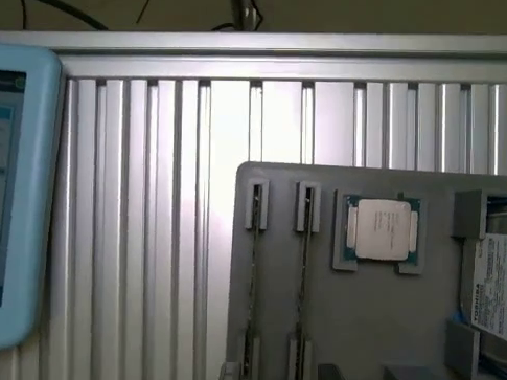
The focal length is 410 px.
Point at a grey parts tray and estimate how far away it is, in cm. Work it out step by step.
Pixel: (375, 315)
Endpoints: (230, 285), (457, 299)
Size in pixels = √((457 − 230)² + (299 − 285)²) = 227 px
Physical size ≈ 16.7 cm
Distance = focal length × physical size / size in pixels = 410 × 16.7 / 227 = 30.2 cm
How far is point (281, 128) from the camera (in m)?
0.313
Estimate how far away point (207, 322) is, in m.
0.311
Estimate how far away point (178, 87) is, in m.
0.319
